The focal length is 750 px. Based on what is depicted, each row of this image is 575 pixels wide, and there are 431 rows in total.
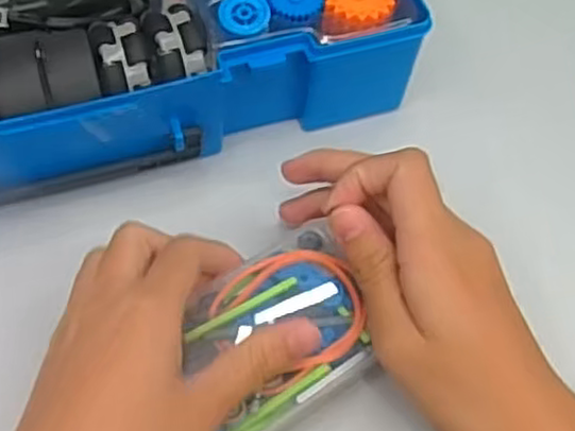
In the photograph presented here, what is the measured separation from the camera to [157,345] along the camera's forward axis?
10.18 inches

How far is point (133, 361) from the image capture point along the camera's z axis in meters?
0.251

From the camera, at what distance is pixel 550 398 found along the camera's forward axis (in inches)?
11.78

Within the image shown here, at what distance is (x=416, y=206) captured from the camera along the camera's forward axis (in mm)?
296

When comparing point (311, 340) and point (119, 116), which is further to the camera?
point (119, 116)

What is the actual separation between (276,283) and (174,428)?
93 mm

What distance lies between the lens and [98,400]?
0.241 meters

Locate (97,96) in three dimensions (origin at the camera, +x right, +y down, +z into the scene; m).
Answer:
(-0.090, -0.056, 0.343)

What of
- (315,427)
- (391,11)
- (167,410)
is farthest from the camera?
(391,11)

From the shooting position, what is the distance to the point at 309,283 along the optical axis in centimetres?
33.0

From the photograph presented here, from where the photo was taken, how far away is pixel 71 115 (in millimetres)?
331

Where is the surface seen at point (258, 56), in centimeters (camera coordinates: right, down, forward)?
(-1.4, -7.5, 35.0)

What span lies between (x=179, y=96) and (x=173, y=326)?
0.125 meters

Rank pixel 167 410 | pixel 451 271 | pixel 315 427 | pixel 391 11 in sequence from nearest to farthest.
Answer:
pixel 167 410 → pixel 451 271 → pixel 315 427 → pixel 391 11

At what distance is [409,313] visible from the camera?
29.5cm

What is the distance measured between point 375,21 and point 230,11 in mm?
71

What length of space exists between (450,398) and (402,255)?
55mm

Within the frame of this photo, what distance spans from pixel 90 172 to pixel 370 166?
0.449 ft

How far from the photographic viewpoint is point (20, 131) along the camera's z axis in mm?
326

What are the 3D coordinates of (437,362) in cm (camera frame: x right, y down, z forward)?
(5.5, 5.5, 29.1)

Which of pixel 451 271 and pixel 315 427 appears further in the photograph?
pixel 315 427

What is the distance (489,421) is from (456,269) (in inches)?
2.24

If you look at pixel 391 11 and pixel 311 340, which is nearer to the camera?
pixel 311 340
